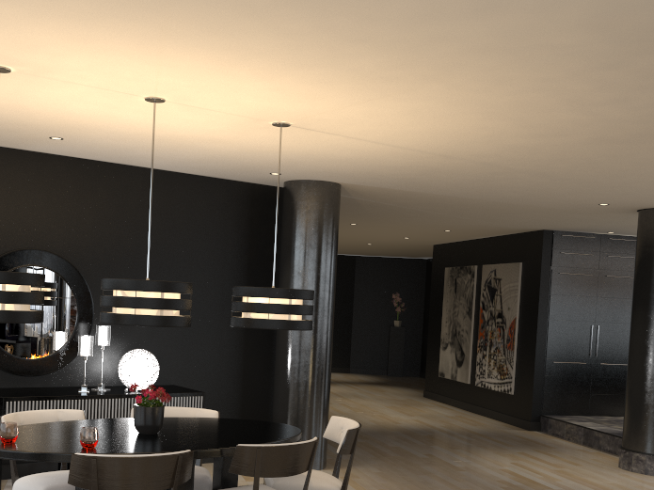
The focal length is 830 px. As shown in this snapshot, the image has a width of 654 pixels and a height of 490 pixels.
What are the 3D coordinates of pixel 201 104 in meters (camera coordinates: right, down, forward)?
(-0.75, -0.83, 5.03)

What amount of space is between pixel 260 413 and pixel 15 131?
365 centimetres

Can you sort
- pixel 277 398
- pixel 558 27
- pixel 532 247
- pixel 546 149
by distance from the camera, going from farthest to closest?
pixel 532 247 → pixel 277 398 → pixel 546 149 → pixel 558 27

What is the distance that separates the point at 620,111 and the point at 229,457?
120 inches

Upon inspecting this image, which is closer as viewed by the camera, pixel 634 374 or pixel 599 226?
pixel 634 374

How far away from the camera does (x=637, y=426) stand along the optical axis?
8.68m

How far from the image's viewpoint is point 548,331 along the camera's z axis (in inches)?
449

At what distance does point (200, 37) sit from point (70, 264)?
12.4ft

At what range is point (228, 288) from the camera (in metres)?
7.99

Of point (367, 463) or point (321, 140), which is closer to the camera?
point (321, 140)

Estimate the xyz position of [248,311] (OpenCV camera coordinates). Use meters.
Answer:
(-0.49, 0.42, 5.16)

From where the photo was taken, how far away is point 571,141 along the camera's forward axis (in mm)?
5683

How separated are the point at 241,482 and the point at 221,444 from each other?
102 inches

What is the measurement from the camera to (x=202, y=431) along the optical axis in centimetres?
500

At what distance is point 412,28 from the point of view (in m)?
3.56

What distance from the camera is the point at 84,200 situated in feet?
23.4

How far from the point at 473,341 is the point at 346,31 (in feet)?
33.2

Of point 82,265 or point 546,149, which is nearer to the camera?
point 546,149

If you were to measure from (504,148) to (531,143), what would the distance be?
24 cm

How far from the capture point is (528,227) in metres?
11.3

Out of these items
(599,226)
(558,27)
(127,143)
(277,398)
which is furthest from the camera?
(599,226)

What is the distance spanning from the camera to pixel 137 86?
4661mm

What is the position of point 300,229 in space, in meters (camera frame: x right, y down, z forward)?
(-0.25, -0.14, 7.84)
